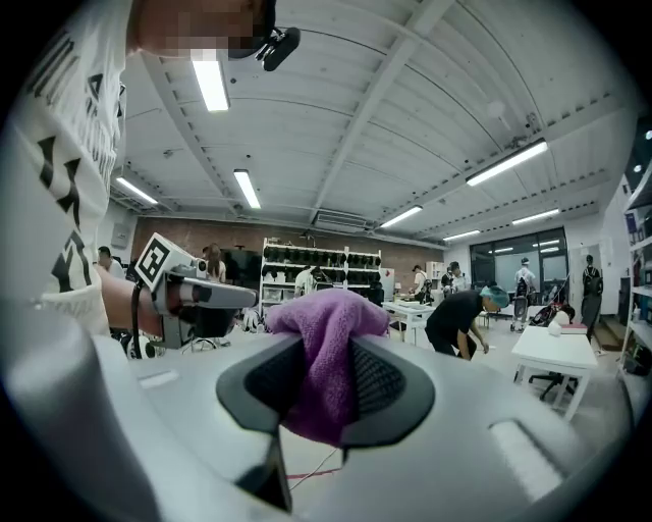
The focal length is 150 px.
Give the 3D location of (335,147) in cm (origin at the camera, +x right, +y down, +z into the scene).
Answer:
(10.2, -153.6, 190.5)

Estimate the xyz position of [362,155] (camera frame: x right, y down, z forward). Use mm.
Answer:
(503, -1505, 2033)

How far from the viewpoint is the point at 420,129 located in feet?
4.608

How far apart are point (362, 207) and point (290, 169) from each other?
197.8cm

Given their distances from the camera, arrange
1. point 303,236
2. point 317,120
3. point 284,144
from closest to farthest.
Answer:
point 317,120
point 284,144
point 303,236

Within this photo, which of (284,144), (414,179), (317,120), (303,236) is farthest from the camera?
(303,236)

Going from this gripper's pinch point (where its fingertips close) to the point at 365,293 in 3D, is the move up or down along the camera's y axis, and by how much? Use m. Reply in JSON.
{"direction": "down", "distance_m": 0.947}

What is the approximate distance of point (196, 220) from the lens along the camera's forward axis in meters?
3.748

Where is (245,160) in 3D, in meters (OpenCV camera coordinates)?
(-1.378, -1.580, 2.118)

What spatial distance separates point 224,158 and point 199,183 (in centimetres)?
120.3

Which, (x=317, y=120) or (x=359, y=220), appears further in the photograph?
(x=359, y=220)

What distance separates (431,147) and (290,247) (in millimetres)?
3384

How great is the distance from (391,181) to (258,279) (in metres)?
3.682

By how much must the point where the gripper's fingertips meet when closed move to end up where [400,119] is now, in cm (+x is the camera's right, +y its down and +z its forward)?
(84.7, -163.7, 122.8)

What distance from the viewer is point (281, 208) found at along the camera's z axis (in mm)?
3863

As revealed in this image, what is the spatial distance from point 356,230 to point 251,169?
124.63 inches

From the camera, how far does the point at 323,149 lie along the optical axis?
1.960 m

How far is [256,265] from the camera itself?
366.2 centimetres

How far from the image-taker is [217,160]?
6.642 ft

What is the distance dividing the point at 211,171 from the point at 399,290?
5.748 meters

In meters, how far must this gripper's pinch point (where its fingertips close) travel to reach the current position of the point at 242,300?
0.127

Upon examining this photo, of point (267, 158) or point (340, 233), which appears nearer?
point (267, 158)

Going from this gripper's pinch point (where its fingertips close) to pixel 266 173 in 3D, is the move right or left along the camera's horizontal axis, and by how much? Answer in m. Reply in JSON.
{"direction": "left", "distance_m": 1.128}

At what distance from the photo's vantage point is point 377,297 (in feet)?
10.963

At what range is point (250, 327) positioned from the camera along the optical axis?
284.8 cm

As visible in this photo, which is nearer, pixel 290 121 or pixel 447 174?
pixel 290 121

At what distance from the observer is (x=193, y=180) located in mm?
2448
